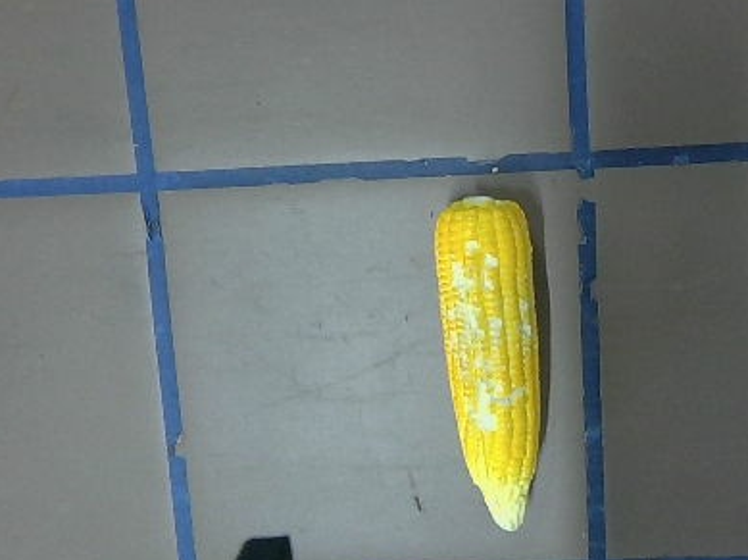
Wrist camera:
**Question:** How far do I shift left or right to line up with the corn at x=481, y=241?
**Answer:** 1.7 cm left

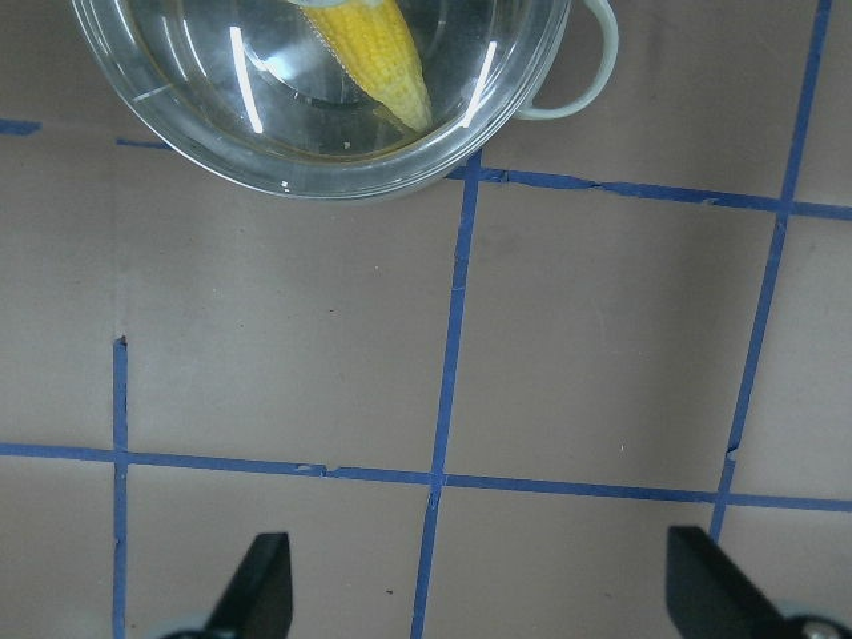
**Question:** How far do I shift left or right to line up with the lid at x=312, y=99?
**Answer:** 8.9 cm left

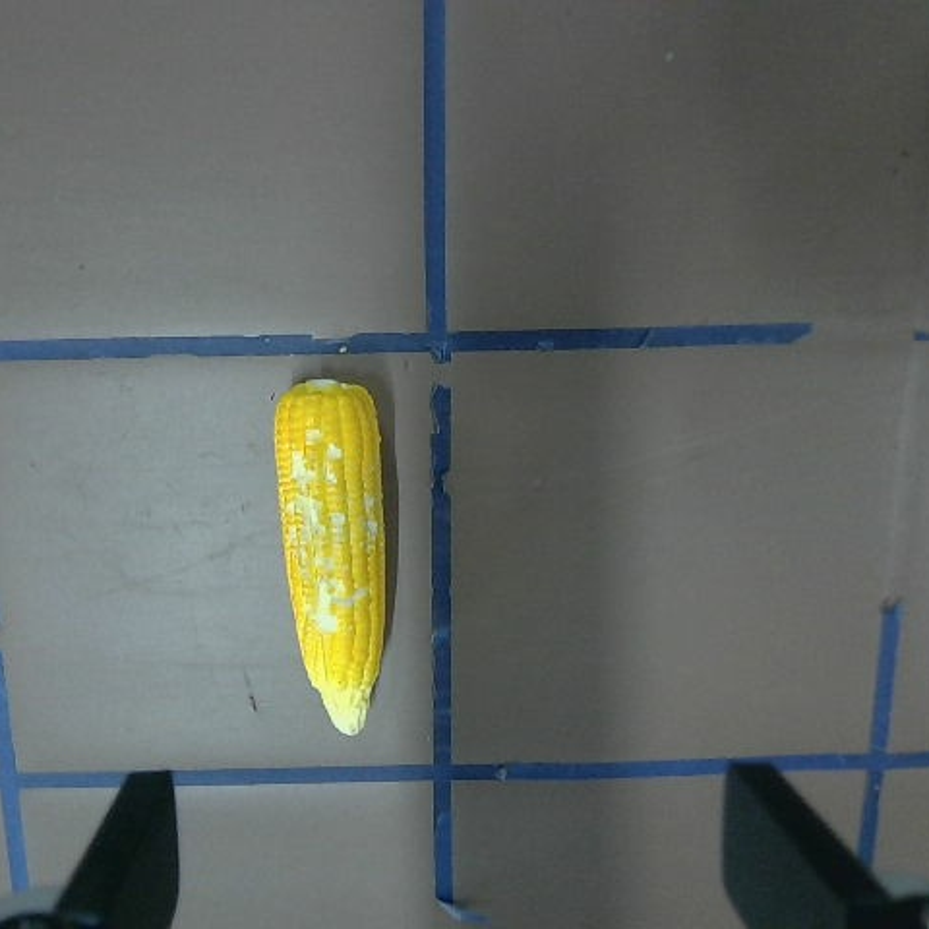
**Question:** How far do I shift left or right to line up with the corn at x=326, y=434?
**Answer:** 3.4 cm left

